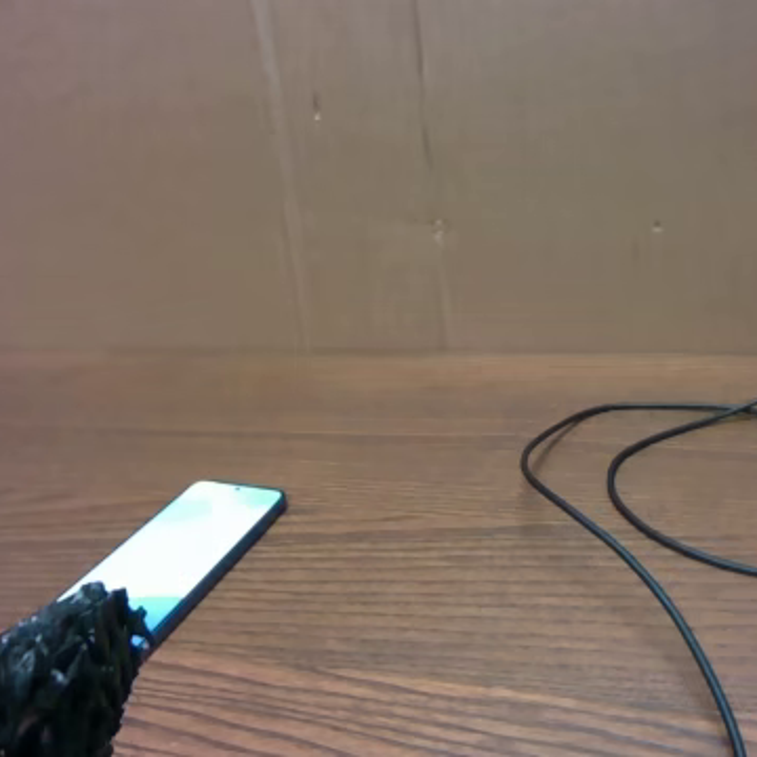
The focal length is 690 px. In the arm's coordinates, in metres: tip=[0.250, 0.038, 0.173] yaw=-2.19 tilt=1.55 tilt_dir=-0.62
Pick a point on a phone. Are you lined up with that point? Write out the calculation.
Phone: pixel (179, 554)
Going straight down, the gripper lands: below the picture
Gap right in the picture ≈ -0.188 m
Gap up in the picture ≈ 0.242 m
Picture right, in the arm's axes = (cos(yaw), sin(yaw)) = (cos(-2.19), sin(-2.19)) = (-0.580, -0.814)
Picture up, in the arm's axes = (-sin(yaw), cos(yaw)) = (0.814, -0.580)
Move = gap right × picture right + gap up × picture up = -0.188 × (-0.580, -0.814) + 0.242 × (0.814, -0.580) = (0.306, 0.013) m
New position = tip + move = (0.250, 0.038) + (0.306, 0.013) = (0.556, 0.051) m
Distance to move = √(0.306² + 0.013²) = 0.306 m
Lined up (within 0.02 m)? 0.306 ≥ 0.02, so no
